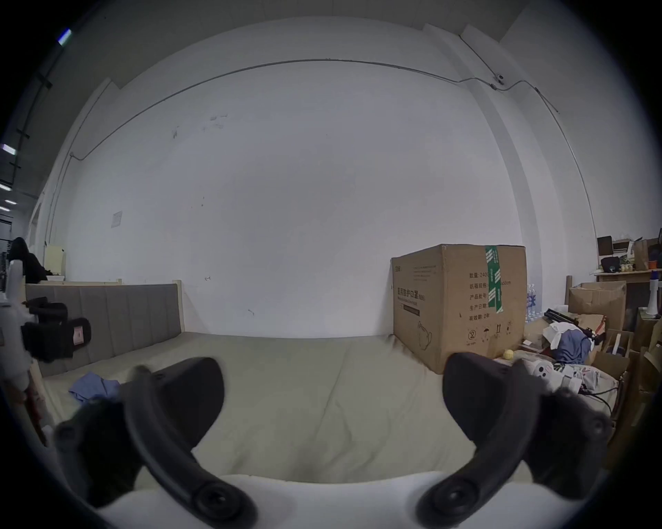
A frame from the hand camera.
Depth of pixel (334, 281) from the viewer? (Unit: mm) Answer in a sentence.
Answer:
Pixel (334, 281) appears at a camera distance of 1232 millimetres.
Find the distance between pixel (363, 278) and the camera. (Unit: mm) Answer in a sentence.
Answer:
The range from the camera to pixel (363, 278) is 1237 millimetres.
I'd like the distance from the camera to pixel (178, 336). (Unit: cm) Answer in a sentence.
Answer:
The range from the camera to pixel (178, 336) is 102.1 centimetres.
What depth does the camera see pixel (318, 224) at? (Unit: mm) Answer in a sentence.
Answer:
Relative to the camera, pixel (318, 224) sits at a depth of 1251 millimetres.
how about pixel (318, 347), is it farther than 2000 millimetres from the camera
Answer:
Nope
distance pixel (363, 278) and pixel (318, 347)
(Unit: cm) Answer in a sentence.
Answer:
The actual distance between pixel (363, 278) and pixel (318, 347) is close to 51.2 centimetres.
